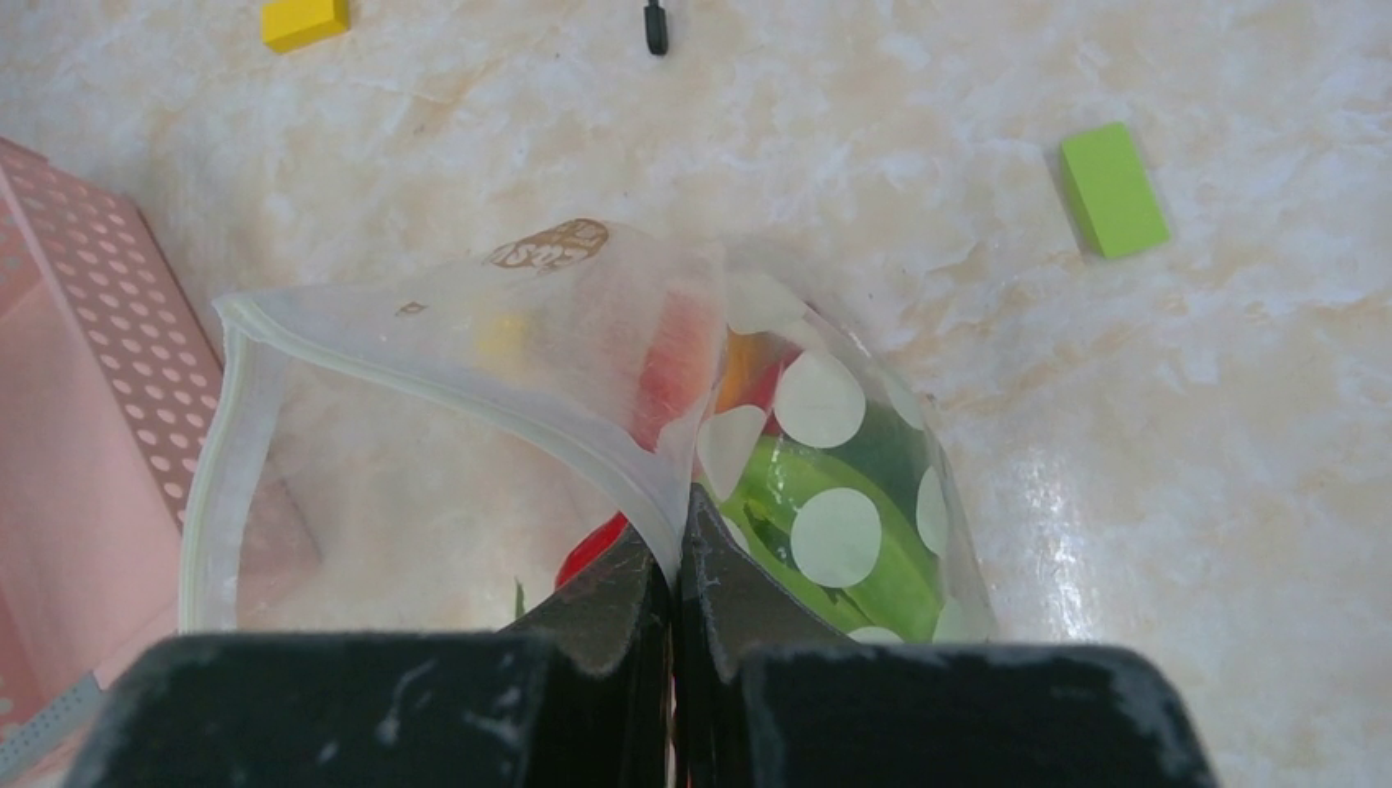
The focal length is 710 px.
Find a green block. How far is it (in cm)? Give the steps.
Pixel: (1113, 204)
Endpoints: (1085, 131), (1132, 252)
Size in pixels = √((1132 − 1085)² + (252 − 131)²) = 130 px
Actual size ≈ 5.4 cm
Depth = focal length × actual size / size in pixels = 710 × 5.4 / 130 = 29.5 cm
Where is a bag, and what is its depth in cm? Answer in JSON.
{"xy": [393, 508], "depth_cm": 36.4}
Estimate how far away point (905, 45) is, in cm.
33.1
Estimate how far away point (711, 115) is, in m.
0.35
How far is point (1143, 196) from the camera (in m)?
0.28
